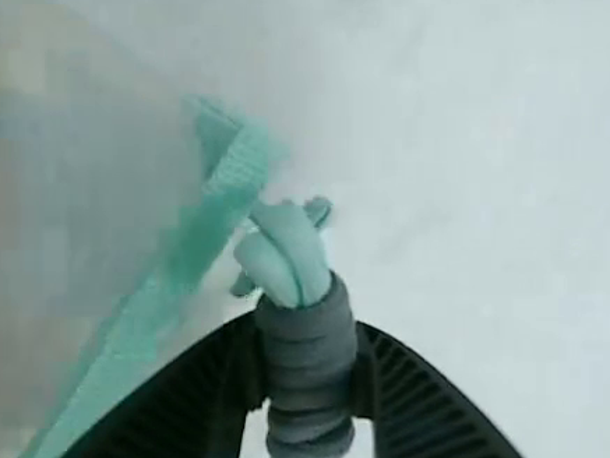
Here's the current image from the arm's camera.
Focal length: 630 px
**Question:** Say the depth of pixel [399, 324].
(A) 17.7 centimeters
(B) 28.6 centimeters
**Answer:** (A)

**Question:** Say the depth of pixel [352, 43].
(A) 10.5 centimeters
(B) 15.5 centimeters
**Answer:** (B)

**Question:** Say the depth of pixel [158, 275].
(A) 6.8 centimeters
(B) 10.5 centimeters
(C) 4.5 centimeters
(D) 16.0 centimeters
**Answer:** (D)

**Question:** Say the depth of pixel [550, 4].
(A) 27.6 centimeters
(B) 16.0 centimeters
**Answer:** (B)

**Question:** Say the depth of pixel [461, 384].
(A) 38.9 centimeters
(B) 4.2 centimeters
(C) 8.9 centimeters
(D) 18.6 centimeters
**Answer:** (D)

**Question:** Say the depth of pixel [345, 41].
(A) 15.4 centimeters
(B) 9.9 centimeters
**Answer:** (A)

